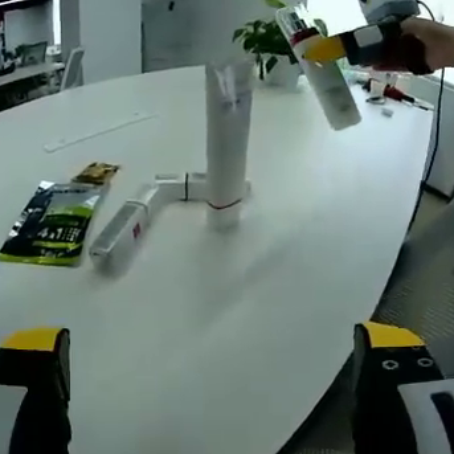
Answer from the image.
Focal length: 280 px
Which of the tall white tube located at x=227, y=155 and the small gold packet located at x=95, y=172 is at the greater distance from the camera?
It's the small gold packet.
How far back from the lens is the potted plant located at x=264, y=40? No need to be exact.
It's 919 mm away.
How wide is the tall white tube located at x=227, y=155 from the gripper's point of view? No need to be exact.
40 mm wide.
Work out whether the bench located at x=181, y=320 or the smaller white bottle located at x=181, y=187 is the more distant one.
The smaller white bottle lies farther out.
